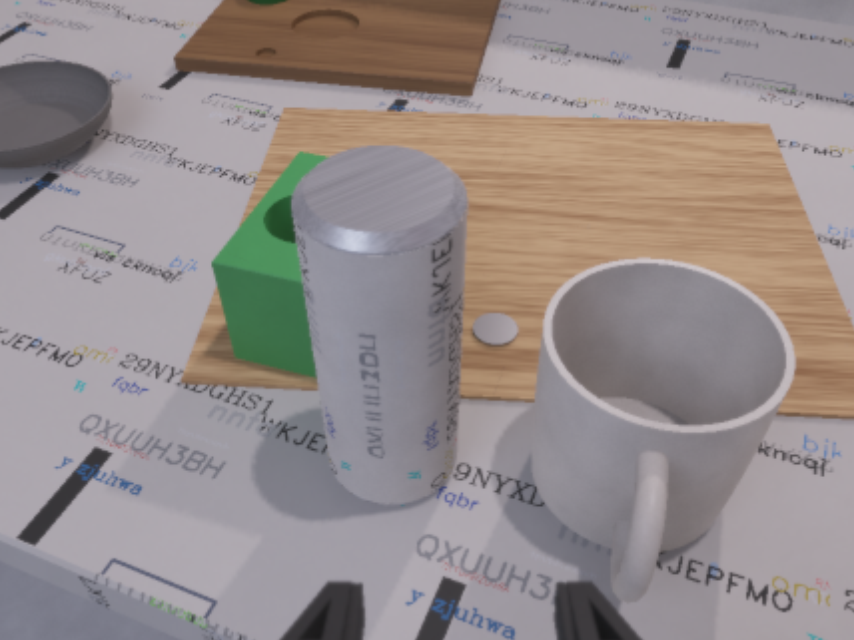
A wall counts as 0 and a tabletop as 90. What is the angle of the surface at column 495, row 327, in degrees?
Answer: Approx. 90 degrees
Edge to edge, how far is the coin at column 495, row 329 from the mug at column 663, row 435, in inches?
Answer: Approx. 1.7 inches
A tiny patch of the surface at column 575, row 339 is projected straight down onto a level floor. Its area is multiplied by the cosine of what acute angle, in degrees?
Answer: Approx. 89 degrees
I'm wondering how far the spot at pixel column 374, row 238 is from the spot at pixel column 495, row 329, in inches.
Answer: Approx. 6.5 inches
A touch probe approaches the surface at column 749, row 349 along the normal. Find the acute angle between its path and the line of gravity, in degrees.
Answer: Approx. 89 degrees
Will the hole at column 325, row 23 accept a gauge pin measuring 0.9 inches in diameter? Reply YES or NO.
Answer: YES
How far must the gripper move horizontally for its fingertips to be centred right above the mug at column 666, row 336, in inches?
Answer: Approx. 5.8 inches
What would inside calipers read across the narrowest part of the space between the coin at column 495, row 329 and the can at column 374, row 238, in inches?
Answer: Approx. 1.9 inches
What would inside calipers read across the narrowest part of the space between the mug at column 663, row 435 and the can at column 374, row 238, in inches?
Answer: Approx. 1.1 inches
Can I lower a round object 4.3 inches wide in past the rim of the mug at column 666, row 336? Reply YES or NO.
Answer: NO
